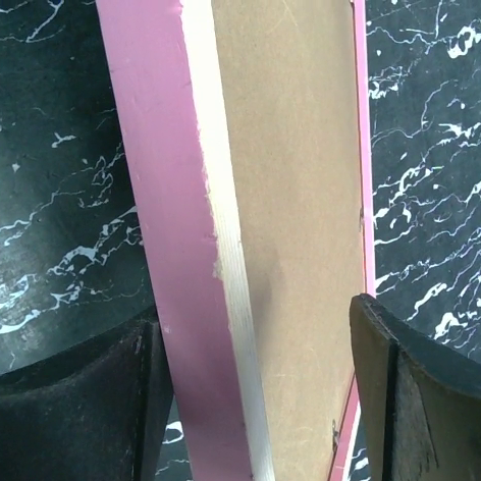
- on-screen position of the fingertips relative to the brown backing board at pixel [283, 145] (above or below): Below.
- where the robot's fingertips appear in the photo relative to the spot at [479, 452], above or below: Above.
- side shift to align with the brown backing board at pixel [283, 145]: Right 6 mm.
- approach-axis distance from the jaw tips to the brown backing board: 69 mm.
